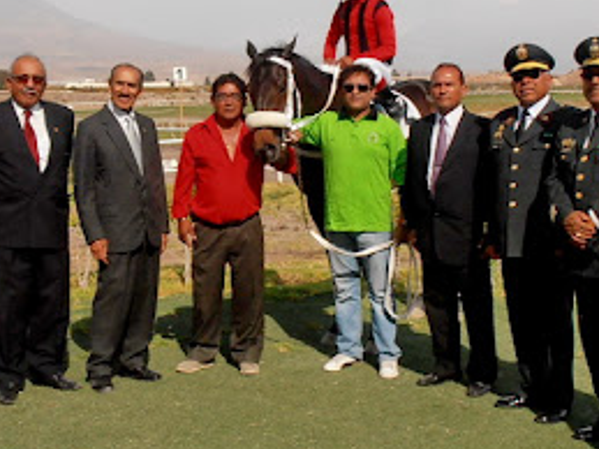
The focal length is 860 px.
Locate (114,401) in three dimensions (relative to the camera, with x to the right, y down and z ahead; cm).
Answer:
(-123, 117, 578)

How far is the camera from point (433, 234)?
5912 mm

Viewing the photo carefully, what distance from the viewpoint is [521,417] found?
5430mm

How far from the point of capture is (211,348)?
6.61m

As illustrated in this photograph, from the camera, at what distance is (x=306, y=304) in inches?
358

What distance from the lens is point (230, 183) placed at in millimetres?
6303

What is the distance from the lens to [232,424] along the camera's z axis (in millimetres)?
5294

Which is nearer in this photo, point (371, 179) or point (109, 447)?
point (109, 447)

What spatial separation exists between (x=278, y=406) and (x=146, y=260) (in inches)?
58.0

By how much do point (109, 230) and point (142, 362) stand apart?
3.36ft

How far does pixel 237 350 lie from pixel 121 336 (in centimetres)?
87

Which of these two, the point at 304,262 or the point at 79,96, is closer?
the point at 304,262

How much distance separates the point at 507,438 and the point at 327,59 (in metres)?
3.90

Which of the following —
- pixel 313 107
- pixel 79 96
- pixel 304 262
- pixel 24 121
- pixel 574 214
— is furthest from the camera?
pixel 79 96

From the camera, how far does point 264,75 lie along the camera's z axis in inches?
265

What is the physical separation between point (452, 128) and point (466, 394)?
5.91 feet

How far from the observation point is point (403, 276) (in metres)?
10.6

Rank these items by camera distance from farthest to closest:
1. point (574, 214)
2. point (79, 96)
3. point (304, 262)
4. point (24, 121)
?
point (79, 96) > point (304, 262) > point (24, 121) > point (574, 214)

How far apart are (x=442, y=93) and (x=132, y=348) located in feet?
9.37

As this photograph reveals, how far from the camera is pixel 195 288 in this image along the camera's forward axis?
259 inches

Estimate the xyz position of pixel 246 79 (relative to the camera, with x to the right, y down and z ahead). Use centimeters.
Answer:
(-43, -117, 695)

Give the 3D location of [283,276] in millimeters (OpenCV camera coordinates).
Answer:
(-198, 624, 10531)

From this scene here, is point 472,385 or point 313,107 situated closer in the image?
point 472,385
